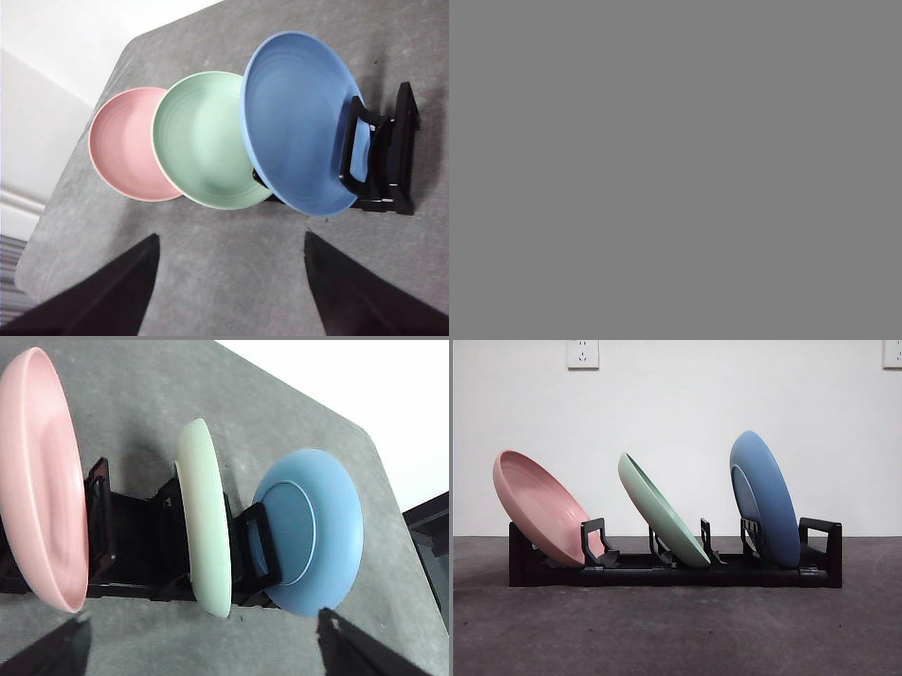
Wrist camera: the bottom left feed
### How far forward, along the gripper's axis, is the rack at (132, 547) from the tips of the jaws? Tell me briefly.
31.9cm.

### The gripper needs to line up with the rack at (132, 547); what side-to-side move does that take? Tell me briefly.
Roughly 8.0cm left for the rack at (132, 547).

